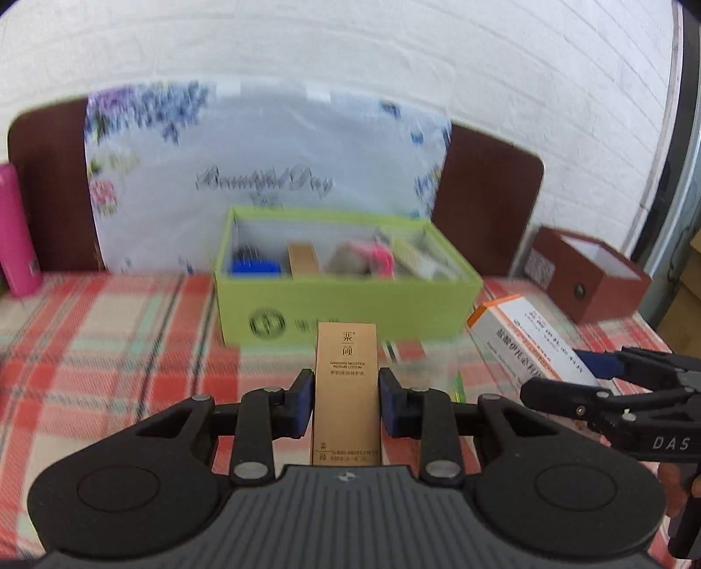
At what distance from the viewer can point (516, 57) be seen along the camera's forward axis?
13.92 inches

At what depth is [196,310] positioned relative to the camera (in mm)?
355

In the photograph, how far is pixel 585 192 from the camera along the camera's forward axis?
0.538 meters

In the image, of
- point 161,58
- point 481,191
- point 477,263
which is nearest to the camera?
point 161,58

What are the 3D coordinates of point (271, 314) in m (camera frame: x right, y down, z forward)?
(-0.071, 0.018, 0.306)

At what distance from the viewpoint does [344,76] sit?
0.345 metres

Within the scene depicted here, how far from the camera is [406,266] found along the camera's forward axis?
367 millimetres

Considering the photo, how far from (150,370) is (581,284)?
63.2cm

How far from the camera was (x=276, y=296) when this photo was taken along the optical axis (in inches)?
11.57

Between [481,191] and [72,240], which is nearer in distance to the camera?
[72,240]

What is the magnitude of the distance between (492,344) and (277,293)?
0.619 feet

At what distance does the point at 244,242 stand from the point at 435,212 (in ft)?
0.917

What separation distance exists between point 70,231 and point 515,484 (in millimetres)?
530

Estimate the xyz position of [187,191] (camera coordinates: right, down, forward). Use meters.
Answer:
(-0.199, -0.131, 0.361)

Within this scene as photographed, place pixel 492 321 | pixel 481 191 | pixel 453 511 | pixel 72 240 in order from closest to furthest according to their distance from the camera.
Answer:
pixel 453 511 → pixel 492 321 → pixel 72 240 → pixel 481 191

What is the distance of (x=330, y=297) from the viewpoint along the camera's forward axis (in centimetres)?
30.6

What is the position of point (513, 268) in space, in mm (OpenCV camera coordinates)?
(336, -55, 591)

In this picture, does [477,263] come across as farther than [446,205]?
Yes

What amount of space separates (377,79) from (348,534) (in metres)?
0.450

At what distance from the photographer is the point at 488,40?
13.18 inches

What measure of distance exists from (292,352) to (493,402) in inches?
10.33

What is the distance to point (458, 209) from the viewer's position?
471mm

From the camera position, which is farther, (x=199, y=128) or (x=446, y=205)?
(x=446, y=205)
